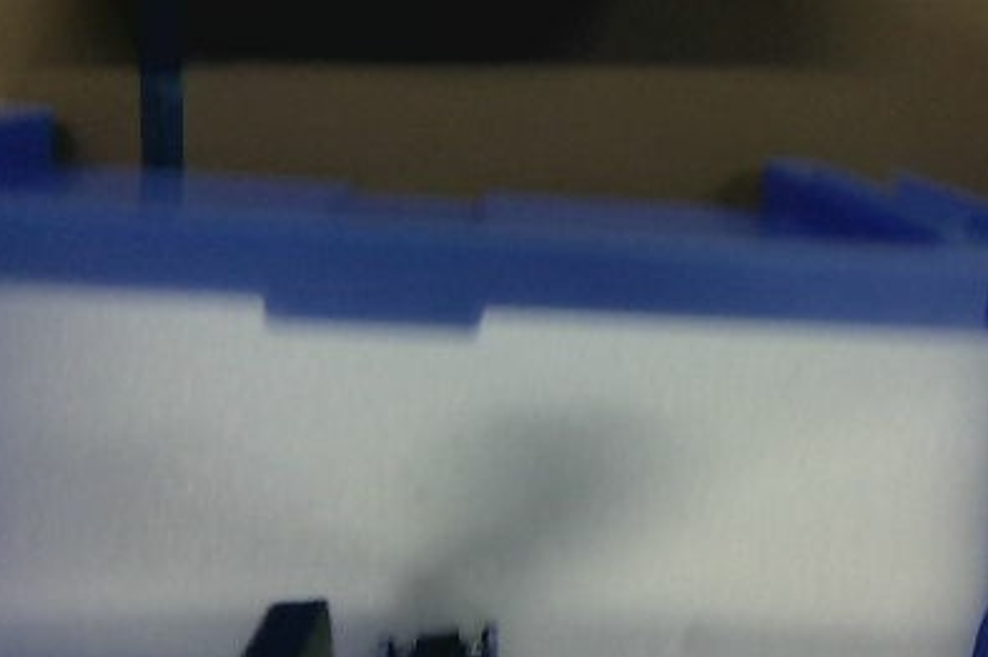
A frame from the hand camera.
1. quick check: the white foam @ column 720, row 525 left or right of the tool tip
I'd say right.
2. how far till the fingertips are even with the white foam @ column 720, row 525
12.5 cm.
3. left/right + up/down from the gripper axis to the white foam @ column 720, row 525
The gripper should go 1.9 cm to the right and 3.7 cm down.
